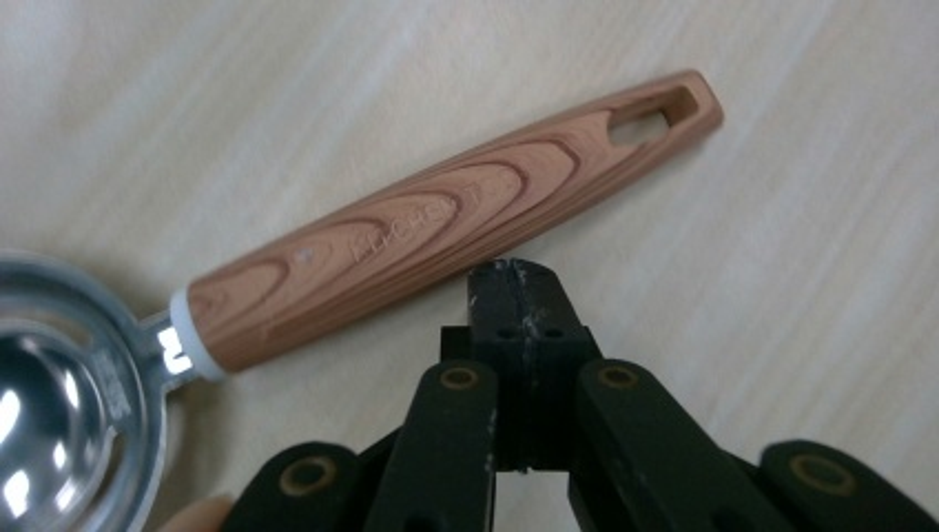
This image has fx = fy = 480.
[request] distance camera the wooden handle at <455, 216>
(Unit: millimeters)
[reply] The depth is 106 millimeters.
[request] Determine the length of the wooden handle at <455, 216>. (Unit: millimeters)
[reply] Around 128 millimeters long.
